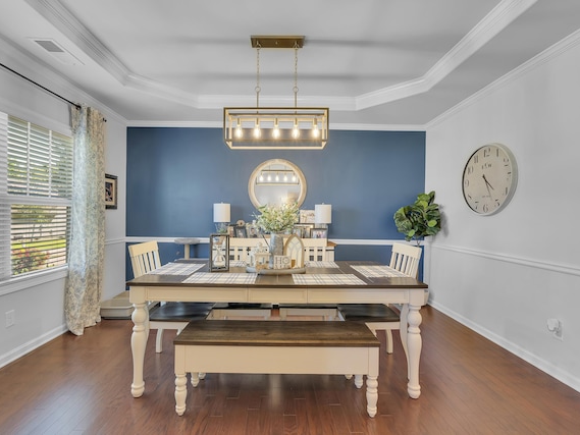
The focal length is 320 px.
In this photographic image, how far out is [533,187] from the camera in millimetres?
2933

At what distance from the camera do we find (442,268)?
4454mm

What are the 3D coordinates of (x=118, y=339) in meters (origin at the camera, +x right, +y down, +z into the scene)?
(-1.75, 1.25, 3.24)

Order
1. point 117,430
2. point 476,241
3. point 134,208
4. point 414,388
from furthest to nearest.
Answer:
point 134,208, point 476,241, point 414,388, point 117,430

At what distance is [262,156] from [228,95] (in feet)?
3.44

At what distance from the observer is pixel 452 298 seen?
13.7ft

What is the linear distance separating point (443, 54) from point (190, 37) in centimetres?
238

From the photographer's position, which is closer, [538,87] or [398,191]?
[538,87]

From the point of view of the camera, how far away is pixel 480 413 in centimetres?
216

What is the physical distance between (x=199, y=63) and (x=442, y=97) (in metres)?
2.80

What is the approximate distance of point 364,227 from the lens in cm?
499

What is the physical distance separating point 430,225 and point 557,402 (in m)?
2.47

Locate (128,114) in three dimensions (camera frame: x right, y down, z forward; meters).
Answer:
(-2.28, -1.45, 4.48)

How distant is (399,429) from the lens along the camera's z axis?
1971mm

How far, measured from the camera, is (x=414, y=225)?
4566 mm

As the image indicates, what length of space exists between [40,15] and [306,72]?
92.9 inches

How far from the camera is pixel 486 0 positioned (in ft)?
7.68

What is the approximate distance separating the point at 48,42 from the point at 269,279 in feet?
8.67

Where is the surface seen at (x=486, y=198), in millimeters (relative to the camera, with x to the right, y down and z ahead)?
(2100, -207, 3495)

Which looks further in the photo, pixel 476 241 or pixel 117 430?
pixel 476 241

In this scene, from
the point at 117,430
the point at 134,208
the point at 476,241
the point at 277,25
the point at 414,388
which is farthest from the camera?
the point at 134,208

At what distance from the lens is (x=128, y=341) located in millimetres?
3194

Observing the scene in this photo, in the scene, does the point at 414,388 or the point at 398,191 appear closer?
the point at 414,388
